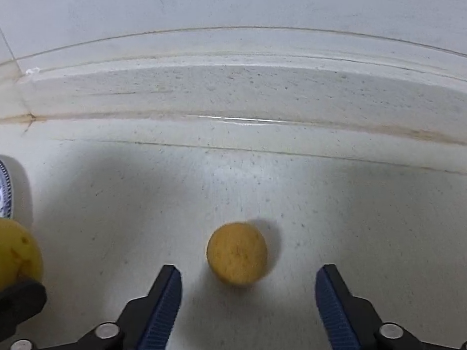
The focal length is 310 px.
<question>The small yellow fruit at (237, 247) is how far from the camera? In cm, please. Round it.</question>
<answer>It's about 13cm away.</answer>
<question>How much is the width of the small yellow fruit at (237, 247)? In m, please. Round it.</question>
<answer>roughly 0.03m</answer>
